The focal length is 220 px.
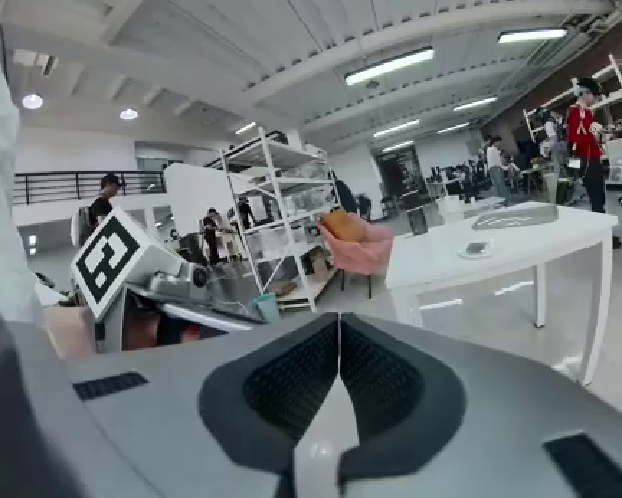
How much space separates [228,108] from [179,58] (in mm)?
927

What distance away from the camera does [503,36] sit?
48.01 inches

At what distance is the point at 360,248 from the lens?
7.145ft

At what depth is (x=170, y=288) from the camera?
0.166 metres

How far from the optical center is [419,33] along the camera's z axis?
4.926 ft

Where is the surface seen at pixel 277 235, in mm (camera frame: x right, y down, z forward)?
(-366, -142, 2359)

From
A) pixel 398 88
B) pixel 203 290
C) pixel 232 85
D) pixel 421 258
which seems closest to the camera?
pixel 203 290

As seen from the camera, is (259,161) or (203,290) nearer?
(203,290)

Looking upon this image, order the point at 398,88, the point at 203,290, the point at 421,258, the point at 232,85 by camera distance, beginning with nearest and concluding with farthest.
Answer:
the point at 203,290 → the point at 421,258 → the point at 232,85 → the point at 398,88

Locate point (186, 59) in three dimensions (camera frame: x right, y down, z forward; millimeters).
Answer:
(-1366, -1831, 1579)

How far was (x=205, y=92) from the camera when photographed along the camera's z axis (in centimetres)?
196.5

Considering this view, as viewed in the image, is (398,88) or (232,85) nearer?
(232,85)

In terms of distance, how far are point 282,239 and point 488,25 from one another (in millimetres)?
3806

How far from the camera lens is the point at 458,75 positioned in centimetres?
274.1

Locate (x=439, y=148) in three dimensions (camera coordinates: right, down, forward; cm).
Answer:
(332.7, -251.5, 460.2)

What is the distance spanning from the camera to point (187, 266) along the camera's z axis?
19.8 centimetres

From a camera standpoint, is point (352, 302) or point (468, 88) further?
point (468, 88)

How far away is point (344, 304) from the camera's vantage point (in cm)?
236.6

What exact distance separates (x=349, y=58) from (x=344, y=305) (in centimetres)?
287.1

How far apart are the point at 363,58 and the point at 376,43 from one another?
0.335 m

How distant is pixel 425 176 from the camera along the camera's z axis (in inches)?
194.62

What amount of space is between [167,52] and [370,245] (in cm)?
299.9

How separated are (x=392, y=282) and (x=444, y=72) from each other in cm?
450.5
